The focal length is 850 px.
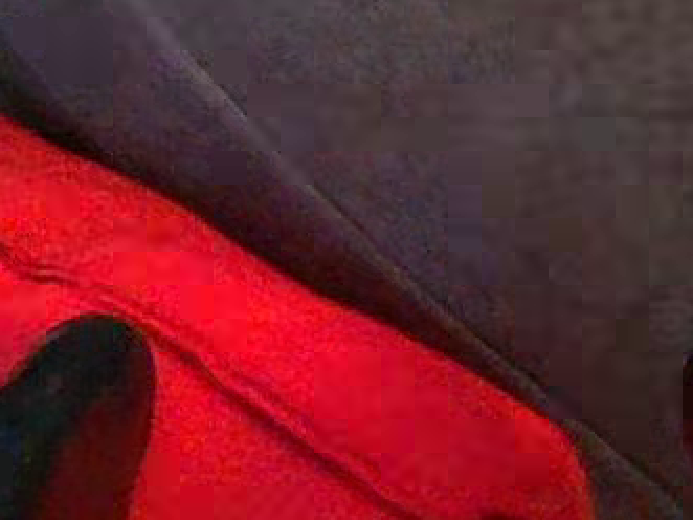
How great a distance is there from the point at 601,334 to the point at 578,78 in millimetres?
44

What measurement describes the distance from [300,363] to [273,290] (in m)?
0.014

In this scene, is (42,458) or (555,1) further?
(555,1)

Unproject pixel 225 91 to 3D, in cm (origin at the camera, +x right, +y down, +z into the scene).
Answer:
(-2.5, -3.5, 17.7)

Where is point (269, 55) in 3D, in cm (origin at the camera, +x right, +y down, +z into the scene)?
(-1.6, -4.1, 17.0)

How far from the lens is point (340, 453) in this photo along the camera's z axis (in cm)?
11.4

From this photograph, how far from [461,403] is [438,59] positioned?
63 millimetres

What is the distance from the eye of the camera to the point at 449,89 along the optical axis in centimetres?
15.1

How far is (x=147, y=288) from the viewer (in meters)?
0.118

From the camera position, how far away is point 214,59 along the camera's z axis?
0.582 ft

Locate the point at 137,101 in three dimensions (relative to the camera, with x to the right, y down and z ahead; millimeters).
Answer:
(-48, -36, 193)

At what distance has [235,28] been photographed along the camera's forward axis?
173 mm

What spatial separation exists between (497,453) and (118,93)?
0.125 m

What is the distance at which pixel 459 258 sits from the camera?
159 mm

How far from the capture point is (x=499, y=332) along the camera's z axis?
0.523ft

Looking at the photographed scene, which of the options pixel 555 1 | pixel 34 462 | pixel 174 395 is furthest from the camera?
pixel 555 1

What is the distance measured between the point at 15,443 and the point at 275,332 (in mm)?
53

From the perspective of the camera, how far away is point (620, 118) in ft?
0.447

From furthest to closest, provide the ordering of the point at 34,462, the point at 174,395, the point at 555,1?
the point at 555,1, the point at 174,395, the point at 34,462

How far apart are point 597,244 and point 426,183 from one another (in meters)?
0.033

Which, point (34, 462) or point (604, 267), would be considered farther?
point (604, 267)

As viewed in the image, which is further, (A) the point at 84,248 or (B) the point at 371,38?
(B) the point at 371,38

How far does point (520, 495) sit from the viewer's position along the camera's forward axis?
119mm
